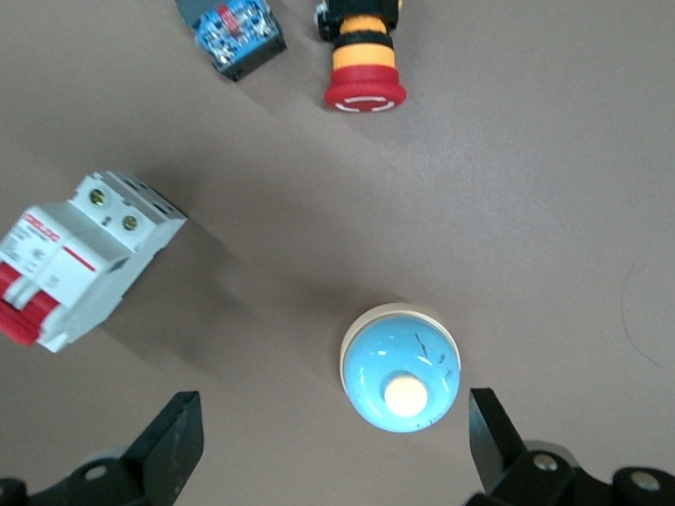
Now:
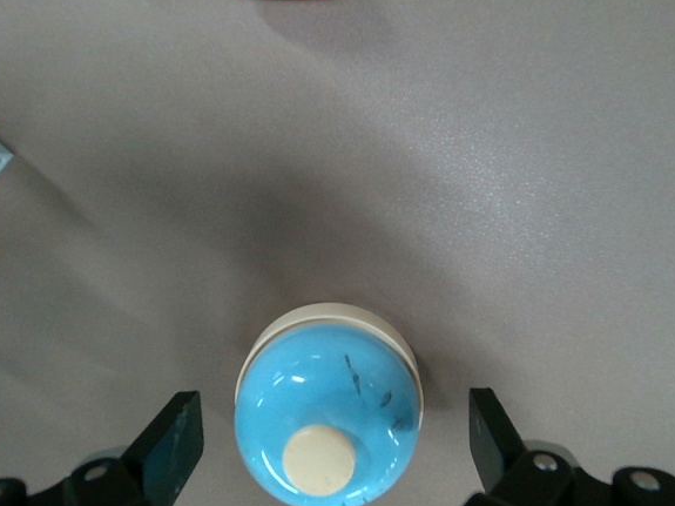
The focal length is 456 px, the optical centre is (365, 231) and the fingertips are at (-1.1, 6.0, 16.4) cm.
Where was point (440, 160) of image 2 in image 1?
[463, 208]
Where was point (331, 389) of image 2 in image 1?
[409, 354]
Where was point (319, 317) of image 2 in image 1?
[393, 312]
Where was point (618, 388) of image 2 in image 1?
[583, 347]
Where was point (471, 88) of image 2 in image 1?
[480, 162]
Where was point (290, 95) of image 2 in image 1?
[366, 171]
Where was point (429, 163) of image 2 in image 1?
[455, 210]
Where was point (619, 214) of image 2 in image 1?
[578, 236]
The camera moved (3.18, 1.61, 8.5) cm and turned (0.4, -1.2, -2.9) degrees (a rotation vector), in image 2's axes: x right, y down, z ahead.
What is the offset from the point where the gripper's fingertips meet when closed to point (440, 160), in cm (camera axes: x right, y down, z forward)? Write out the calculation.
In image 1: (463, 208)
Lens distortion: small
With the camera's turn undone = (463, 208) rotated by (-0.4, 1.2, 2.9) degrees = (474, 216)
Shift in y = 216 - 160 = 56 px
Pixels from centre = 216 - 231 = -15 px
Depth = (focal length * move down - pixels from centre * move ahead) / shift = (456 * 1.61 - (-15) * 8.5) / 56 = (734.16 - (-127.5)) / 56 = 861.66 / 56 = 15.4 cm
Right of the camera = (x - centre x) * depth / focal length = (440 - 365) * 15.4 / 456 = 2.5 cm
Down from the camera = (y - centre y) * depth / focal length = (160 - 231) * 15.4 / 456 = -2.4 cm
Offset = (right, down, depth) - fingertips = (2.5, -2.4, 15.4) - (-1.1, 6.0, 16.4) = (3.6, -8.4, -1.0) cm
Between the fingers? no
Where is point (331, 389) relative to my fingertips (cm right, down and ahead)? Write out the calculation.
In image 1: (409, 354)
Lens distortion: small
With the camera's turn undone = (409, 354) rotated by (-0.4, 1.2, 2.9) degrees = (412, 360)
Shift in x = 412 - 331 = 81 px
Pixels from centre = 412 - 365 = 47 px
Depth = (focal length * move right - pixels from centre * move ahead) / shift = (456 * 3.18 - 47 * 8.5) / 81 = (1450.08 - 399.5) / 81 = 1050.58 / 81 = 13.0 cm
Right of the camera = (x - centre x) * depth / focal length = (331 - 365) * 13.0 / 456 = -1.0 cm
Down from the camera = (y - centre y) * depth / focal length = (389 - 231) * 13.0 / 456 = 4.5 cm
Offset = (right, down, depth) - fingertips = (-1.0, 4.5, 13.0) - (-1.1, 6.0, 16.4) = (0.1, -1.5, -3.4) cm
Between the fingers? no
